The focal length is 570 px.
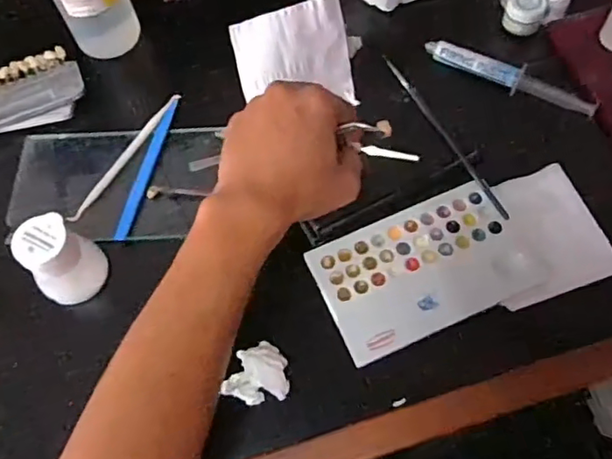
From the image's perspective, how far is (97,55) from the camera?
537 millimetres

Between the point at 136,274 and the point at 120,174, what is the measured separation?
0.086m

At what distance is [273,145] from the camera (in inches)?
14.58

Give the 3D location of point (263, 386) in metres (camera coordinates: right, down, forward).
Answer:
(-0.028, 0.105, 0.382)

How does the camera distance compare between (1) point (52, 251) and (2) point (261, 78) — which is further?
(2) point (261, 78)

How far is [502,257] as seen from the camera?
420 millimetres

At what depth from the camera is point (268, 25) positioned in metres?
0.445

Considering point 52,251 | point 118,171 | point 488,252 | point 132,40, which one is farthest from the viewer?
point 132,40

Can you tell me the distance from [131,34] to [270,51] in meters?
0.169

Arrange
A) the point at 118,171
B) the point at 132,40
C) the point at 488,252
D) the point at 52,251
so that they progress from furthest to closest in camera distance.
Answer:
the point at 132,40 → the point at 118,171 → the point at 488,252 → the point at 52,251

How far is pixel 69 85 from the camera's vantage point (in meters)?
0.504

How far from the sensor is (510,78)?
19.06 inches

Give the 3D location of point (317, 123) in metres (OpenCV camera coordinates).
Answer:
(0.008, -0.070, 0.380)

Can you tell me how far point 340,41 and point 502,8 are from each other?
16.9 cm

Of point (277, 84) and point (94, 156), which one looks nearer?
point (277, 84)

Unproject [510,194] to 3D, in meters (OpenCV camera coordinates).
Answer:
(0.157, -0.027, 0.439)

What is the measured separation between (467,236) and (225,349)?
0.657 feet

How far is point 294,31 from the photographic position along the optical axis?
0.446m

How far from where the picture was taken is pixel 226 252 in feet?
1.093

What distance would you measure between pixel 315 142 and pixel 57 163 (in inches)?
9.65

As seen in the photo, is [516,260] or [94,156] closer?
[516,260]

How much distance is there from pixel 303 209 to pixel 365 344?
0.107 meters

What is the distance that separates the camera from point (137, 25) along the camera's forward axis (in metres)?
0.541
